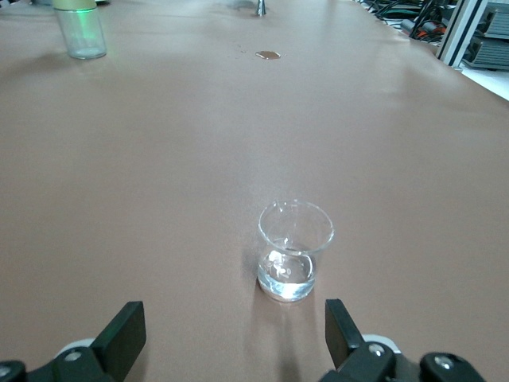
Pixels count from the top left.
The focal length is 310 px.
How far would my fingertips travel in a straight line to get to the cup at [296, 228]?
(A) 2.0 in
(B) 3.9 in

B

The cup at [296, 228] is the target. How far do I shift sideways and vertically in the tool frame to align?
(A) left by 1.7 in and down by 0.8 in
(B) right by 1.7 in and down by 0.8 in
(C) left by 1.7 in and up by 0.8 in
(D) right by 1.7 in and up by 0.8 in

D

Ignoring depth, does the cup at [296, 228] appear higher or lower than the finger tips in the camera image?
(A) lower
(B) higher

B

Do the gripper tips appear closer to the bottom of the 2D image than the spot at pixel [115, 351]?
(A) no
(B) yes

A

